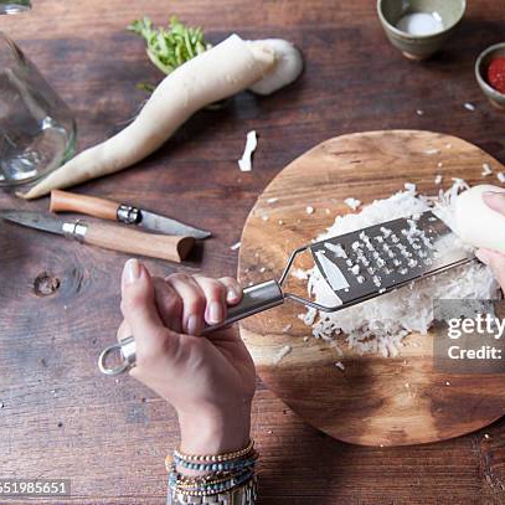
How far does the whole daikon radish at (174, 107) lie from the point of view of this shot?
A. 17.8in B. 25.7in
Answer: B
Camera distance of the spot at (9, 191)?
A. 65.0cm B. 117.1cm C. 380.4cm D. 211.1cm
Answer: A
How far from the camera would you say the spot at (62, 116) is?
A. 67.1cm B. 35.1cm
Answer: A
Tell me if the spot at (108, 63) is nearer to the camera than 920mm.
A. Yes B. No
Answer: A
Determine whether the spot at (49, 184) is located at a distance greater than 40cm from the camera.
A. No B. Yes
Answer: B
